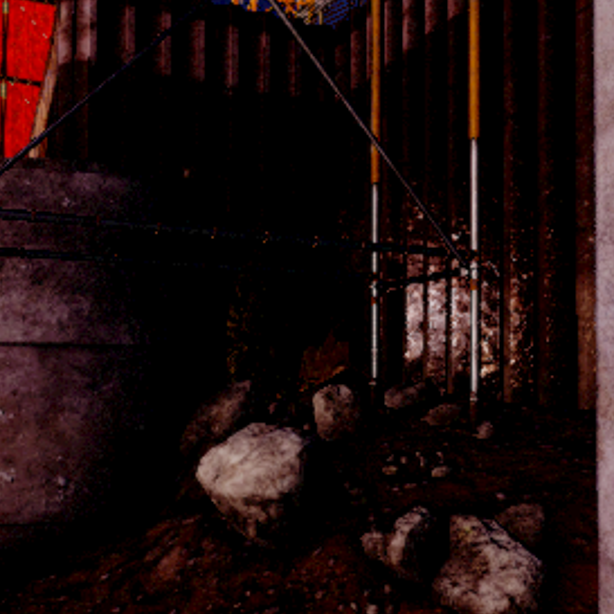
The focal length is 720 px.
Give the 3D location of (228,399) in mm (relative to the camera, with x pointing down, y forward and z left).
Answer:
(882, 6777, 739)

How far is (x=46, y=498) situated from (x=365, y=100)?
7.22m

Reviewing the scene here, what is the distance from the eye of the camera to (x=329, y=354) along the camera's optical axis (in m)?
10.8

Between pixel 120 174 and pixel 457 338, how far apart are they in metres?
4.04

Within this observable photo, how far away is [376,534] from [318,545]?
44 cm

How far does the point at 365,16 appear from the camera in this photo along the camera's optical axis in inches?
423

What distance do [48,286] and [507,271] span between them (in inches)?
174

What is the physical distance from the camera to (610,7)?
4.95 ft

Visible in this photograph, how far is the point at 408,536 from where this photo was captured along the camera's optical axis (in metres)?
3.58

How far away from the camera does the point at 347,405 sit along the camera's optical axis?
19.3ft

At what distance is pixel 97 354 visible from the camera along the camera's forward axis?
20.5ft

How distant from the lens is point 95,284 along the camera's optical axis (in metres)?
6.28

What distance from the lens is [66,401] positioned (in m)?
6.11

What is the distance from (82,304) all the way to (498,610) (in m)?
4.36

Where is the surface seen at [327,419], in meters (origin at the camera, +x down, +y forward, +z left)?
(0.93, 5.82, -0.17)

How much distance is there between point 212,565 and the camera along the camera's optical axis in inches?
176

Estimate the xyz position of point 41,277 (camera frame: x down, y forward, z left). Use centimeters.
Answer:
(-24, 614, 224)
